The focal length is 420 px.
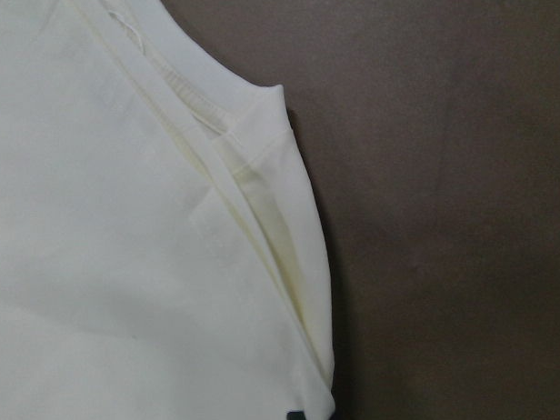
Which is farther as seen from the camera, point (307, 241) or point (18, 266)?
point (18, 266)

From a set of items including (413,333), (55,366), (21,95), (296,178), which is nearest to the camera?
(413,333)

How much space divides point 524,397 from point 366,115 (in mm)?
121

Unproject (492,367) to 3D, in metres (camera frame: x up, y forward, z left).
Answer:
(-0.057, 0.151, -0.076)

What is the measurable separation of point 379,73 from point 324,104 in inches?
1.05

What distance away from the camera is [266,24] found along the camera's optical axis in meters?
0.20

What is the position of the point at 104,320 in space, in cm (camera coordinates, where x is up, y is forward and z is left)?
(-5.7, 21.5, 9.0)

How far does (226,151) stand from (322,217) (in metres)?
0.06

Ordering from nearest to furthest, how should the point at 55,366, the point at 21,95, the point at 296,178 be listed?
the point at 296,178 < the point at 55,366 < the point at 21,95

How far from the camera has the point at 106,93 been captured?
234 mm

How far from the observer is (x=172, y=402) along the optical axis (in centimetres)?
19.6

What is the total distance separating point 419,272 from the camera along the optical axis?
165 mm

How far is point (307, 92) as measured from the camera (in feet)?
0.63

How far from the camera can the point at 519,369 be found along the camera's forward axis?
0.15 m

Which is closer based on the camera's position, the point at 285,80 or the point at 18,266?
the point at 285,80

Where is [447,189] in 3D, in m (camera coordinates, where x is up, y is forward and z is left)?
(0.008, 0.165, -0.066)

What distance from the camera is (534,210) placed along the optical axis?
153mm

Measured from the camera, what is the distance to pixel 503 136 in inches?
6.29

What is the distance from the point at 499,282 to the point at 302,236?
0.253 ft

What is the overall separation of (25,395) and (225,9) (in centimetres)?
23.3

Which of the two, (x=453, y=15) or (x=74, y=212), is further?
(x=74, y=212)

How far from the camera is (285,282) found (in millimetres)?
179

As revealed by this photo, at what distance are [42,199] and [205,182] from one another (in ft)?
0.36
